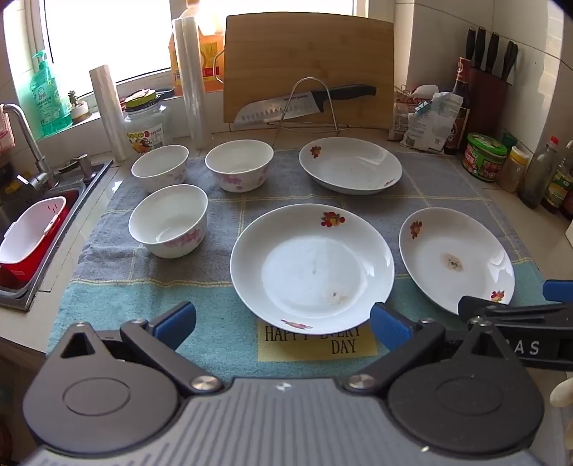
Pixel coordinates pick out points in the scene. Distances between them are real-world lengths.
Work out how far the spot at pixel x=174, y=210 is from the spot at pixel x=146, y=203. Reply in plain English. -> Straight-line distance, the spot at pixel x=174, y=210 to the spot at pixel x=146, y=203: 0.043 meters.
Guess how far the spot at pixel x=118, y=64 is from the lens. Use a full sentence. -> In this image, the depth of the spot at pixel x=118, y=64 is roughly 0.547 meters.
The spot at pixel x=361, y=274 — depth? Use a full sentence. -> Judging by eye, the spot at pixel x=361, y=274 is 0.303 meters from the camera.
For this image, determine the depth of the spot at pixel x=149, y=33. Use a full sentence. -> The spot at pixel x=149, y=33 lies at roughly 0.505 meters from the camera.
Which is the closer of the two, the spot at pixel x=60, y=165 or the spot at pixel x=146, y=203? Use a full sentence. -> Between the spot at pixel x=60, y=165 and the spot at pixel x=146, y=203, the lens is nearest to the spot at pixel x=146, y=203.
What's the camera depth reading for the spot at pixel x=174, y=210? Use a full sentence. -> The spot at pixel x=174, y=210 has a depth from the camera of 0.355 meters.
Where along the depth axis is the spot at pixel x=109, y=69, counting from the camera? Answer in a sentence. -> The distance from the camera to the spot at pixel x=109, y=69 comes out to 0.401 meters.
